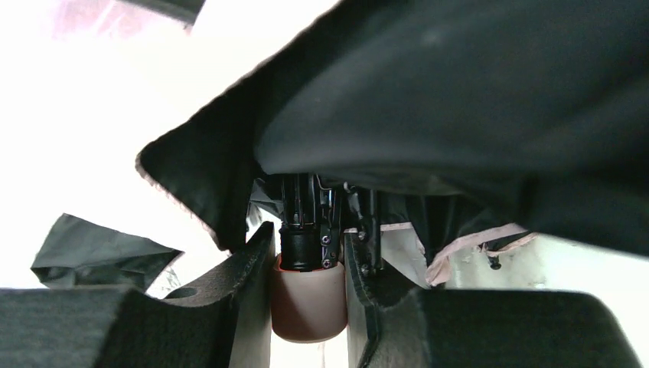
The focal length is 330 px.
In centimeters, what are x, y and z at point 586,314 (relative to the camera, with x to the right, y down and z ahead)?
(2.6, 1.3, 3.3)

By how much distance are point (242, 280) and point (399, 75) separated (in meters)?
0.062

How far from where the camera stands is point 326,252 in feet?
0.400

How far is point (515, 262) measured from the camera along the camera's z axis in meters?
0.122

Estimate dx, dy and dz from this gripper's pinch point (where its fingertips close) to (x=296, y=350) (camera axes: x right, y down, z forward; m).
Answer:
(-0.010, 0.072, 0.034)

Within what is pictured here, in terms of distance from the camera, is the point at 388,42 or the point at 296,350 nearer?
the point at 388,42

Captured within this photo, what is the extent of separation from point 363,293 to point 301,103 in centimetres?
5.0

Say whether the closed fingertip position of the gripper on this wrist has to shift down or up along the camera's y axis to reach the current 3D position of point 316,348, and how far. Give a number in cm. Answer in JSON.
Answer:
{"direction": "down", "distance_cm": 6.7}

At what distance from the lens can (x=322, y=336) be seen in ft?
0.391

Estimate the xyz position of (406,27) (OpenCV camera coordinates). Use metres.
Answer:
(0.017, -0.035, 0.072)

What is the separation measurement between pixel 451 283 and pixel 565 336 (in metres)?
0.110

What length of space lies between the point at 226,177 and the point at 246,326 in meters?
0.053

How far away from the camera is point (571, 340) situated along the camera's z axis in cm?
3.1

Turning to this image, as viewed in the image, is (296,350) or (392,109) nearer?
(392,109)

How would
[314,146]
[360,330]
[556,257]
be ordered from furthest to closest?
[556,257]
[314,146]
[360,330]

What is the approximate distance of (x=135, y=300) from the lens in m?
0.038

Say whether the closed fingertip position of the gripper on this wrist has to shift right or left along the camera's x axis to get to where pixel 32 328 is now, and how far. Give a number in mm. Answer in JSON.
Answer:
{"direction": "left", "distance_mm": 21}

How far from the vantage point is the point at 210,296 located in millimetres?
71

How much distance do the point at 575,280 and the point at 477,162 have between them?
71mm

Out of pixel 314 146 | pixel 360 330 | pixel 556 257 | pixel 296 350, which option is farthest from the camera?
pixel 296 350

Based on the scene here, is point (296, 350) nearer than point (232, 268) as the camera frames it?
No

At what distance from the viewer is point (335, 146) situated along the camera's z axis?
0.087 m

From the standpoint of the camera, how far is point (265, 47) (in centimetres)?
6.8

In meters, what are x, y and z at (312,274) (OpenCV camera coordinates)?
(-0.005, 0.030, 0.117)

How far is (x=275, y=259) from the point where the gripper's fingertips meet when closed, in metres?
0.031

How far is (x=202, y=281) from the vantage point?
84 millimetres
